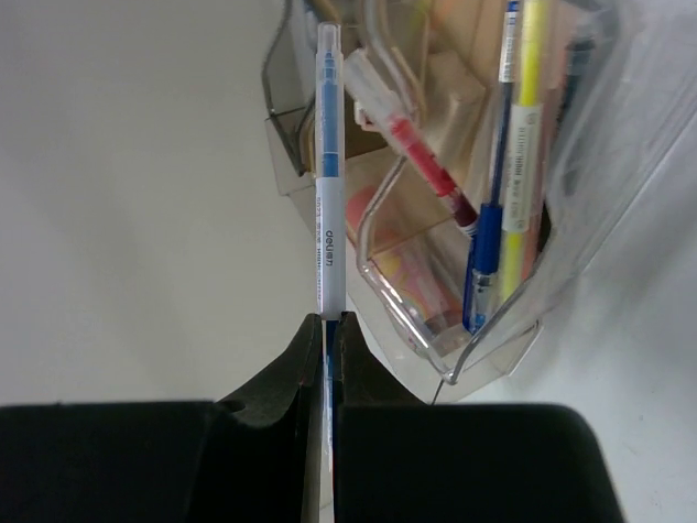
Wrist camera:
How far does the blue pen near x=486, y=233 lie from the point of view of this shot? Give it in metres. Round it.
Its depth is about 0.18 m.
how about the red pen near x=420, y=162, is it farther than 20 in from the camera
Nope.
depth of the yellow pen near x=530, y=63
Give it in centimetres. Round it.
Close to 14 cm.
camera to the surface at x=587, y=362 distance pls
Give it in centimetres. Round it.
About 20 cm.
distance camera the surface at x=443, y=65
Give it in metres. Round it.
Close to 0.20 m.
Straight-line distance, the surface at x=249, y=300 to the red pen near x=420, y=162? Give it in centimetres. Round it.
They're about 45 cm apart.
